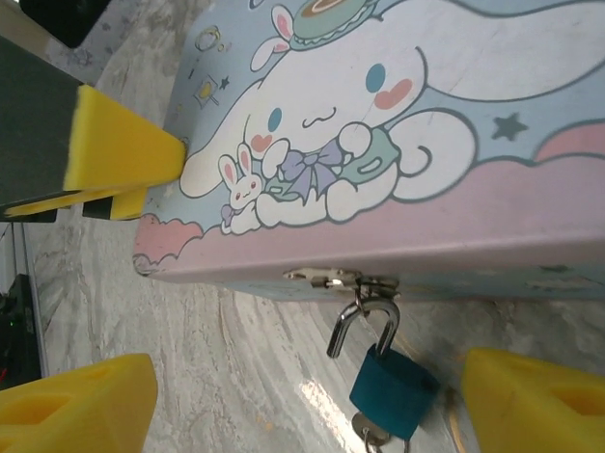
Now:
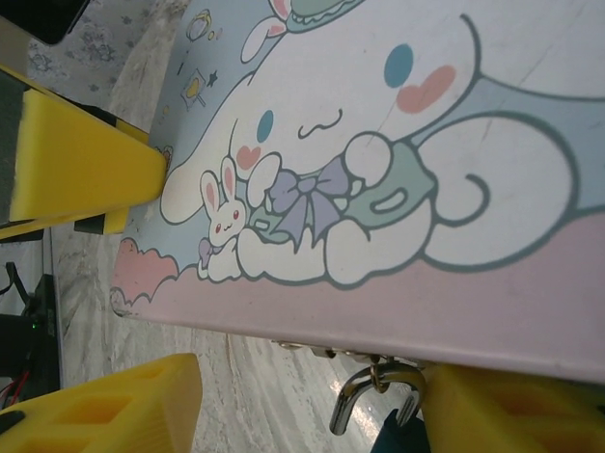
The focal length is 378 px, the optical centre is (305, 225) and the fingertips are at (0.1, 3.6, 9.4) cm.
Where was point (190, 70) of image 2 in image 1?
[201, 76]
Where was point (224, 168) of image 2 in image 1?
[240, 151]
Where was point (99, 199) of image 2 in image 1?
[134, 175]
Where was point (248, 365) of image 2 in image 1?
[241, 334]
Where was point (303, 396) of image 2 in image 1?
[292, 353]
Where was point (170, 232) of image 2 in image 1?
[191, 204]
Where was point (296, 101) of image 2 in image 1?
[300, 100]
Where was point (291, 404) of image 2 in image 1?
[281, 361]
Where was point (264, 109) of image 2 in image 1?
[273, 107]
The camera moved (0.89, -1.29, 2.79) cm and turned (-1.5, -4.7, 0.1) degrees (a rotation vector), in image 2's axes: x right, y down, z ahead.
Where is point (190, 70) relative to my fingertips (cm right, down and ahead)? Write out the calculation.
Same point in image 1: (201, 76)
Lens distortion: small
Without the rotation = (201, 76) rotated by (1.5, 4.7, -0.1) degrees = (233, 68)
Parallax in x = 233 - 190 = 43 px
Pixels from centre = 233 - 305 = -72 px
Depth = (focal length * move right - pixels from centre * move ahead) / parallax = (378 * 0.89 - (-72) * 2.79) / 43 = (336.42 - (-200.88)) / 43 = 537.3 / 43 = 12.5 cm
Right of the camera = (x - centre x) * depth / focal length = (190 - 305) * 12.5 / 378 = -3.8 cm
Down from the camera = (y - centre y) * depth / focal length = (70 - 225) * 12.5 / 378 = -5.1 cm
From the fingertips = (right, down, depth) - fingertips = (-3.8, -5.1, 12.5) - (0.1, 3.6, 9.4) = (-3.9, -8.7, 3.1) cm
If I closed now, would that point be between the fingertips? no
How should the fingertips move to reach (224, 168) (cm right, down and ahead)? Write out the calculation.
Same point in image 1: (240, 151)
Lens distortion: small
Without the rotation = (240, 151) rotated by (1.5, 4.7, -0.1) degrees = (271, 142)
Parallax in x = 271 - 224 = 47 px
Pixels from centre = 271 - 305 = -34 px
Depth = (focal length * move right - pixels from centre * move ahead) / parallax = (378 * 0.89 - (-34) * 2.79) / 47 = (336.42 - (-94.86)) / 47 = 431.28 / 47 = 9.2 cm
Right of the camera = (x - centre x) * depth / focal length = (224 - 305) * 9.2 / 378 = -2.0 cm
Down from the camera = (y - centre y) * depth / focal length = (168 - 225) * 9.2 / 378 = -1.4 cm
From the fingertips = (right, down, depth) - fingertips = (-2.0, -1.4, 9.2) - (0.1, 3.6, 9.4) = (-2.1, -5.0, -0.2) cm
If I closed now, would that point be between the fingertips? no
